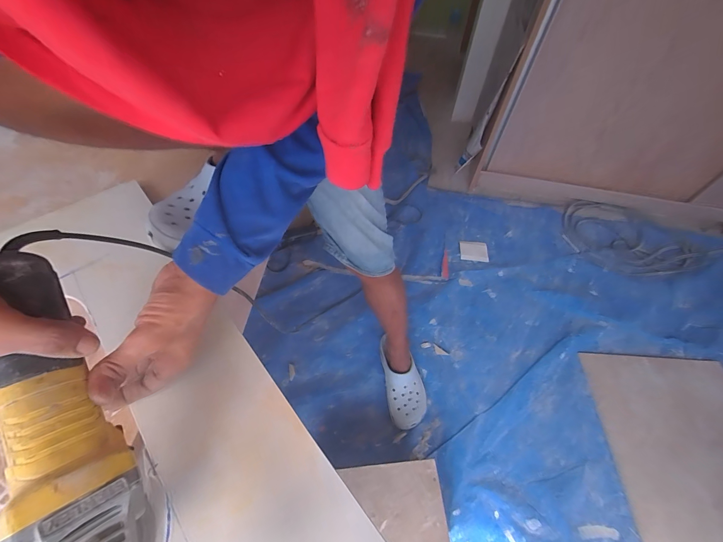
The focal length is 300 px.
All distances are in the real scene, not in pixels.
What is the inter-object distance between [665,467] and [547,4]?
1469mm

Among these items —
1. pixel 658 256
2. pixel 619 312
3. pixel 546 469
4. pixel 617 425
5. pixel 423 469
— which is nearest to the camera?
pixel 423 469

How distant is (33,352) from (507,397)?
1059 millimetres

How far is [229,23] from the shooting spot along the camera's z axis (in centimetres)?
18.0

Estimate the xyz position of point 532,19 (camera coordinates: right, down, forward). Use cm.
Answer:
(55.2, -80.8, 97.7)

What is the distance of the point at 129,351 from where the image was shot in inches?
10.10

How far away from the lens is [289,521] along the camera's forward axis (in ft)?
0.940

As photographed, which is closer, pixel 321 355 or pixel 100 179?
pixel 100 179

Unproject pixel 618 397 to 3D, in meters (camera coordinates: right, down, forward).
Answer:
(0.863, 0.425, 1.018)

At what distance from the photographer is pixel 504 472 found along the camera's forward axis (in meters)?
0.844

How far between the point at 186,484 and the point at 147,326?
0.551ft

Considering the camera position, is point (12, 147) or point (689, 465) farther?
point (689, 465)

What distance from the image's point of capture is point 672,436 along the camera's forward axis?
91.3cm

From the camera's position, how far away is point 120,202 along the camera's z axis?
513 millimetres

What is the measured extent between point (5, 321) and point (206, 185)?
321 mm

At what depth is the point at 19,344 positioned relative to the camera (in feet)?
0.688

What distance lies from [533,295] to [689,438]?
22.03 inches

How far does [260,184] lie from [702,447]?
133.6cm

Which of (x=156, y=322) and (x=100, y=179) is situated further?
(x=100, y=179)

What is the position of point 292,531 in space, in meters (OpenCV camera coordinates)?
(-0.065, 0.242, 0.282)

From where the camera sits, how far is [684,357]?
1117 millimetres

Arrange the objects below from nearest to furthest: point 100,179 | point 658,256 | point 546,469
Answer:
1. point 100,179
2. point 546,469
3. point 658,256

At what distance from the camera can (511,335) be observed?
42.62 inches
